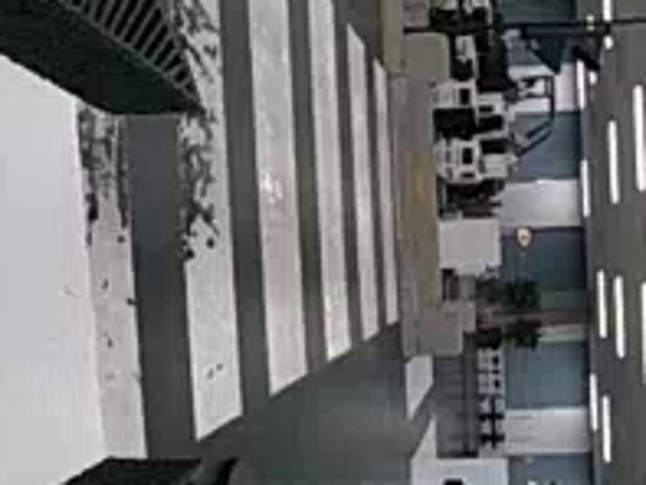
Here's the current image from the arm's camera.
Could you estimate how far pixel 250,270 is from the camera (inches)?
Roughly 122.5 in.
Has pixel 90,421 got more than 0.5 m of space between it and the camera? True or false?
True.
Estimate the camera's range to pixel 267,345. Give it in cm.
That's 322.2 cm.
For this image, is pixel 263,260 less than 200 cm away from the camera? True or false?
False.
